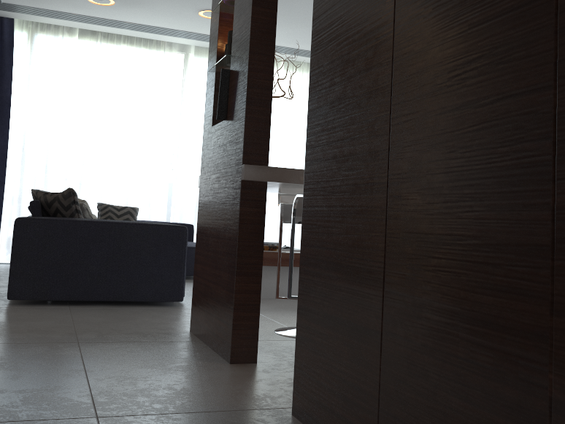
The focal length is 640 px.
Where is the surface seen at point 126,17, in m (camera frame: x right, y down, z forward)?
(-1.59, -1.97, 6.45)

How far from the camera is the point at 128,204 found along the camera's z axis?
7175 millimetres

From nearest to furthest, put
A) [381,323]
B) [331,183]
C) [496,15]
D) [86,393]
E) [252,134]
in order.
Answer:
[496,15], [381,323], [331,183], [86,393], [252,134]

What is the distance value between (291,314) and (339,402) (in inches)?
94.7

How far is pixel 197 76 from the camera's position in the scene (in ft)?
24.3

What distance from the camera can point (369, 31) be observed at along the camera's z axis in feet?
5.06

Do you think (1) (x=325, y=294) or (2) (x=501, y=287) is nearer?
(2) (x=501, y=287)

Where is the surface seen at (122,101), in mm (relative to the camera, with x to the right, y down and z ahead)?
(-1794, -1243, 7163)

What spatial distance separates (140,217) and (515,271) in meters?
6.52

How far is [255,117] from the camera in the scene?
2.53 m

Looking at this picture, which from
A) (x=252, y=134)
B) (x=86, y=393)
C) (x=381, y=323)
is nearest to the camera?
(x=381, y=323)

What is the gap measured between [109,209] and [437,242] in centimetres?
558

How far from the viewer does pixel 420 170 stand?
130 centimetres

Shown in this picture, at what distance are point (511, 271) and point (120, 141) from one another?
21.5ft

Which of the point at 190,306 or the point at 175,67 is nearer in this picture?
the point at 190,306

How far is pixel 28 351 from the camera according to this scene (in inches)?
99.4

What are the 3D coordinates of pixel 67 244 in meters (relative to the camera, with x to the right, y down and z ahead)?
(-1.26, 0.19, 3.81)

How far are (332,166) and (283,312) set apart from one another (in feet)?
8.03

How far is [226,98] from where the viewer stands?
2800mm

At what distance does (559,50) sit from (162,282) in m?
3.33

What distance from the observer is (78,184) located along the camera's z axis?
700cm

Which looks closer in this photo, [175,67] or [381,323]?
[381,323]

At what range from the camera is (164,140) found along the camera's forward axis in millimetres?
7352
